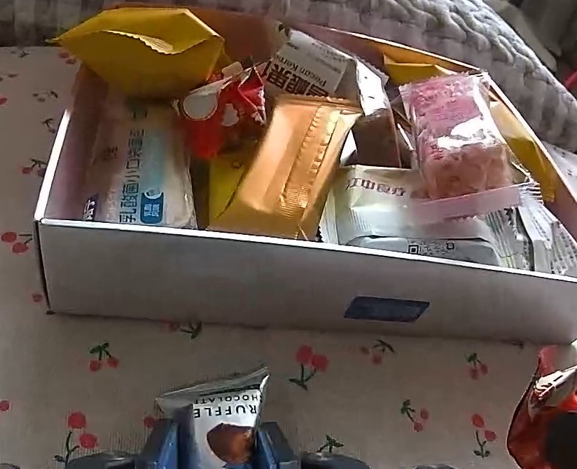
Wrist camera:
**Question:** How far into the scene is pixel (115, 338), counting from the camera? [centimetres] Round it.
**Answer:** Close to 18cm.

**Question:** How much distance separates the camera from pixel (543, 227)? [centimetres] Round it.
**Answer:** It's about 23cm away.

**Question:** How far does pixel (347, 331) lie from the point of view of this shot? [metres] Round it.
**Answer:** I'd estimate 0.20m.

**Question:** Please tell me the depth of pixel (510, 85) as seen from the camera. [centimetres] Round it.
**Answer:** About 39cm.

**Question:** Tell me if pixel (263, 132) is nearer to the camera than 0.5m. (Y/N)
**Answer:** Y.

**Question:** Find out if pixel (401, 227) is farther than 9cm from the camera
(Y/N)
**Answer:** Y.

